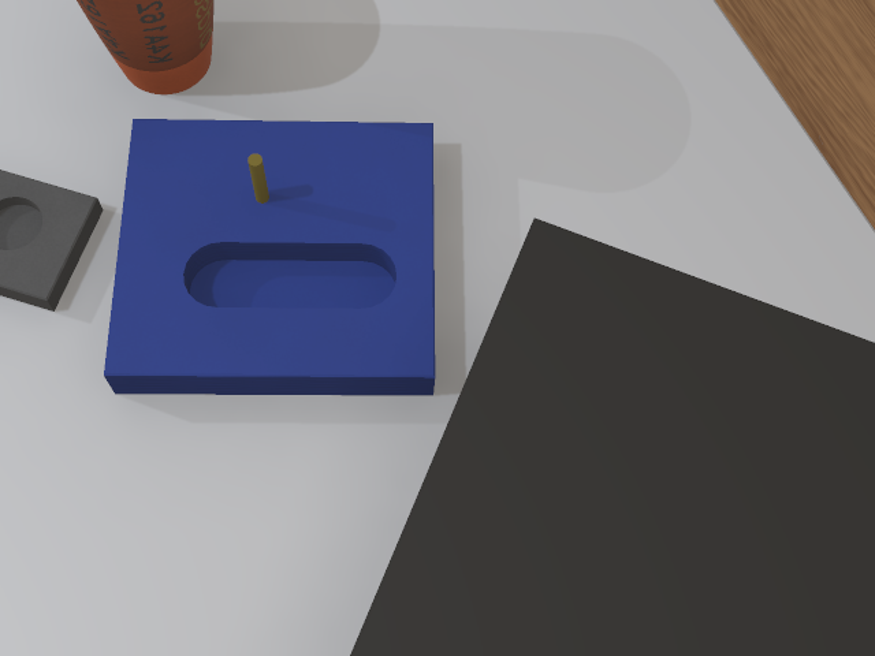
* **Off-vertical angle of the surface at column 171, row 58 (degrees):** 9
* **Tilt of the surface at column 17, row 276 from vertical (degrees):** 90
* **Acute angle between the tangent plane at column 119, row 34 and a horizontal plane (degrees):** 82
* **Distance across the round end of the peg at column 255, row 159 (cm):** 0.4
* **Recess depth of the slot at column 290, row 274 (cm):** 1.2
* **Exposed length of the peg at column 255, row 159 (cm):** 2.1
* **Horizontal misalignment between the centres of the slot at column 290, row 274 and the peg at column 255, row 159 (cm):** 2.7
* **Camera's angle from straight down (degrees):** 24
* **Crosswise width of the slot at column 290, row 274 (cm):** 2.1
